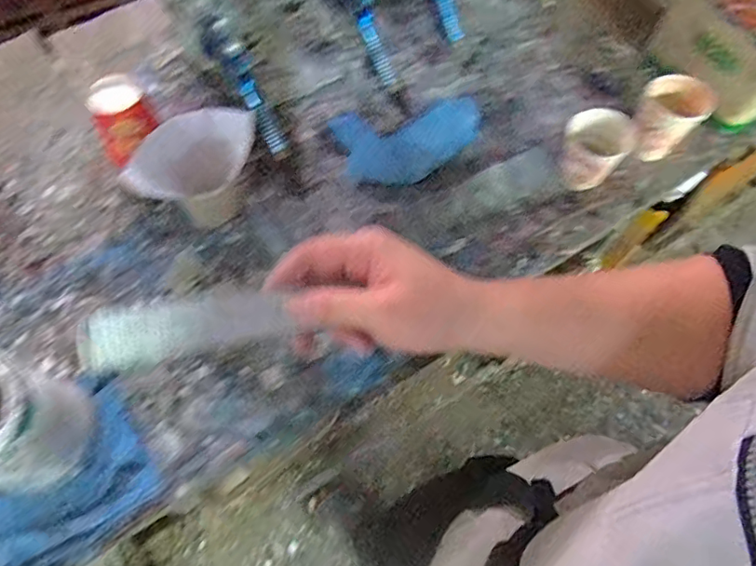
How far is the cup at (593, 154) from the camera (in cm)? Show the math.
Edges: (593, 108), (593, 187)
Physical size ≈ 9.8 cm
Size in pixels = 187 - 108 = 79 px
Focal length ≈ 530 px
Distance from the camera = focal length · physical size / size in pixels = 530 · 9.8 / 79 = 65.7 cm
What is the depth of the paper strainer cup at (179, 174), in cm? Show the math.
Edges: (120, 172), (242, 172)
Physical size ≈ 13.9 cm
Size in pixels = 242 - 120 = 122 px
Distance from the camera = focal length · physical size / size in pixels = 530 · 13.9 / 122 = 60.4 cm
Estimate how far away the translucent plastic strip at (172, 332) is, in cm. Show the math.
Edges: (76, 347), (291, 319)
Physical size ≈ 13.4 cm
Size in pixels = √((291 - 76)² + (347 - 319)²) = 217 px
Distance from the camera = focal length · physical size / size in pixels = 530 · 13.4 / 217 = 32.7 cm
